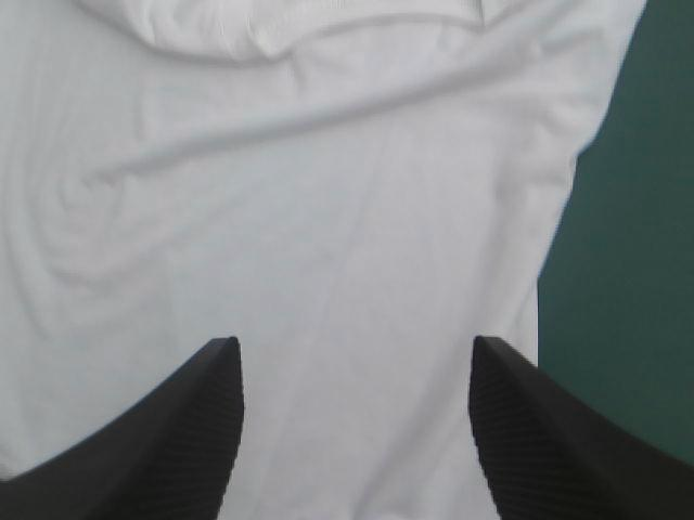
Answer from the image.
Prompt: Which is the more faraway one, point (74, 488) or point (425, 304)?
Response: My answer is point (425, 304).

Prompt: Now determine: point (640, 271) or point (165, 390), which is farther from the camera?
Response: Point (640, 271) is further.

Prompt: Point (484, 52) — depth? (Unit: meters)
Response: 0.335 meters, roughly.

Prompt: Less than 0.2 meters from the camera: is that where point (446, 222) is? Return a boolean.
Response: false

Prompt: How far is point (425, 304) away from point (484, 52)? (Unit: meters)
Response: Around 0.161 meters.

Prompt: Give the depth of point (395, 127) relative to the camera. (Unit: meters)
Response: I'd say 0.333 meters.

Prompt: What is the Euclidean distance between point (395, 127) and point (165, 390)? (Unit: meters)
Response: Best guess: 0.265 meters.

